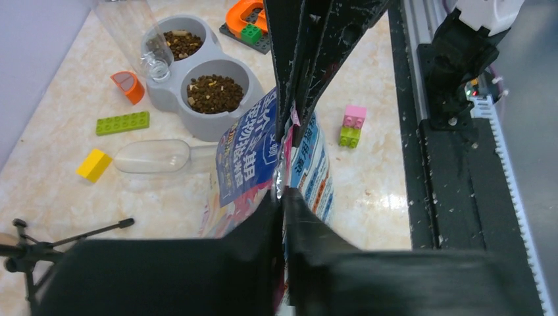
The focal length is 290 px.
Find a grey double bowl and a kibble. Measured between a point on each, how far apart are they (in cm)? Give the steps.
Grey double bowl: pixel (208, 62), depth ~ 52.8 cm
Kibble: pixel (216, 95), depth ~ 52.0 cm
Offset in the image plane ~ 6.4 cm
Depth offset = 52.8 - 52.0 = 0.8 cm
Straight-line distance = sqrt(offset in the image plane**2 + depth offset**2) = sqrt(6.4**2 + 0.8**2) = 6.4 cm
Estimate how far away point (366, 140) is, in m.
0.493
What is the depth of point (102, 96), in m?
0.567
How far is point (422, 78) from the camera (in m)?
0.533
